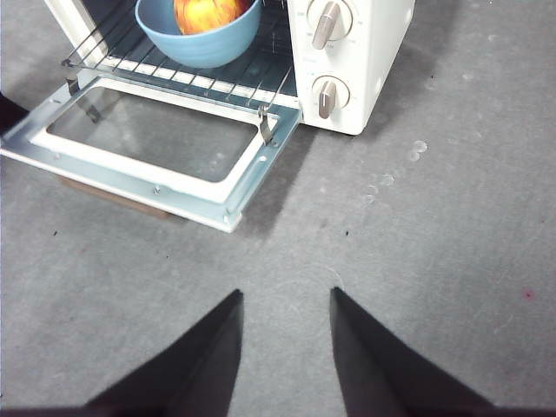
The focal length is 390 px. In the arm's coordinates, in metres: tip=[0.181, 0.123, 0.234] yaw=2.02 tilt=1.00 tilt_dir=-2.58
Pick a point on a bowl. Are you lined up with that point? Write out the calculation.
Bowl: pixel (197, 49)
Spot straight below the gripper: (332, 412)
Gap right in the picture ≈ -0.092 m
Gap up in the picture ≈ 0.266 m
Picture right, in the arm's axes = (cos(yaw), sin(yaw)) = (cos(2.02), sin(2.02)) = (-0.434, 0.901)
Picture up, in the arm's axes = (-sin(yaw), cos(yaw)) = (-0.901, -0.434)
Move = gap right · picture right + gap up · picture up = -0.092 · (-0.434, 0.901) + 0.266 · (-0.901, -0.434) = (-0.200, -0.198) m
Target = tip + move = (0.181, 0.123) + (-0.200, -0.198) = (-0.019, -0.075) m
Length of the move = √((-0.200)² + (-0.198)²) = 0.281 m
Lined up (within 0.02 m)? 0.281 ≥ 0.02, so no
